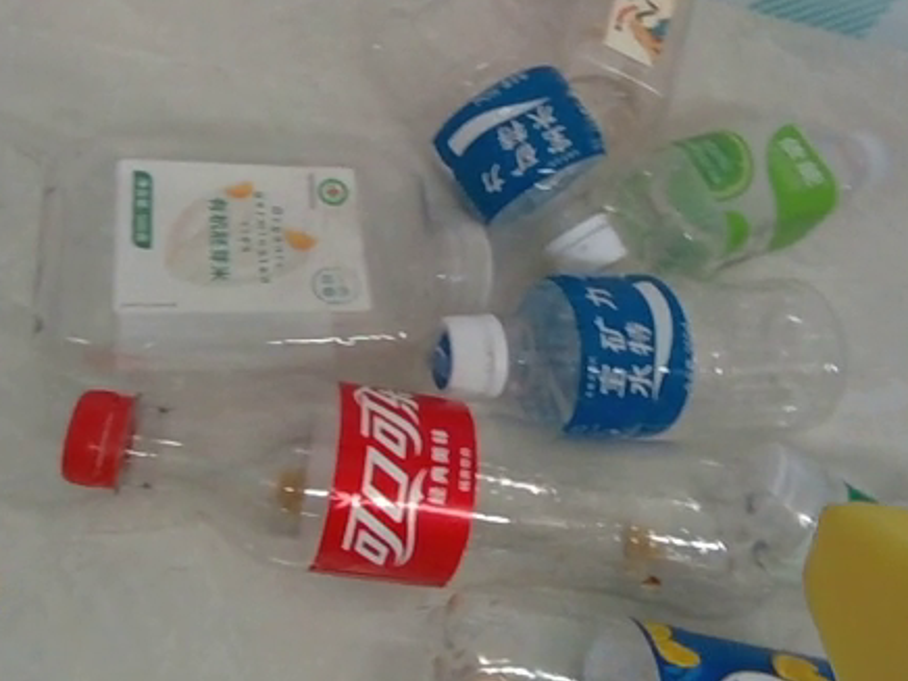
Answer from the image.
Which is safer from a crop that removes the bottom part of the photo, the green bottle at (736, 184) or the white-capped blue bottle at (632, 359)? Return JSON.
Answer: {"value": "the green bottle"}
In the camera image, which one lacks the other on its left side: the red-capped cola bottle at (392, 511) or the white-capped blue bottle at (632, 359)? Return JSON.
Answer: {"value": "the red-capped cola bottle"}
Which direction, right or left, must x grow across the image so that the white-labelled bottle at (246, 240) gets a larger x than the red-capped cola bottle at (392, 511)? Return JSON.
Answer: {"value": "left"}
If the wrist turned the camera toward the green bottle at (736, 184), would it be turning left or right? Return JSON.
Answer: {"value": "right"}
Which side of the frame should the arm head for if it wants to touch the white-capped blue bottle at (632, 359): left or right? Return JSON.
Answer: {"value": "right"}
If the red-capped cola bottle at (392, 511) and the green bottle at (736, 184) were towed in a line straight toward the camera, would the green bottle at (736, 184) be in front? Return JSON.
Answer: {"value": "no"}
